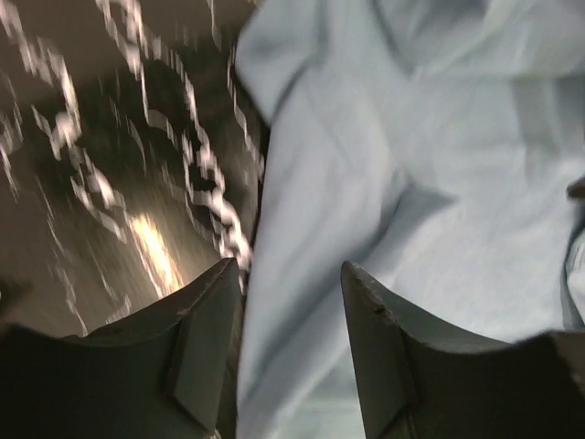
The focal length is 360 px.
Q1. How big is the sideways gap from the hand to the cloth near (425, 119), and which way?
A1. 0.098 meters to the right

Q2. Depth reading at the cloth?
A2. About 0.262 meters

